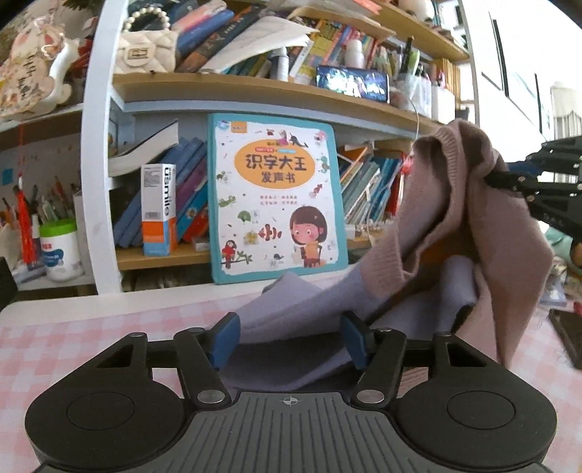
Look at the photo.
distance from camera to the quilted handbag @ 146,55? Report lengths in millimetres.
290 mm
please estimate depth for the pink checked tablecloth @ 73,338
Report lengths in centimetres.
23.1 cm
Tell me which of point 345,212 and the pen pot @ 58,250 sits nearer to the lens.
the pen pot @ 58,250
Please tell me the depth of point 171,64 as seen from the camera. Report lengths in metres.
0.319 m
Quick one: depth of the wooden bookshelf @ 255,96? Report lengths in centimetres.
44.2 cm
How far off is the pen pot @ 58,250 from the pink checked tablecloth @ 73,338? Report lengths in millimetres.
208 mm
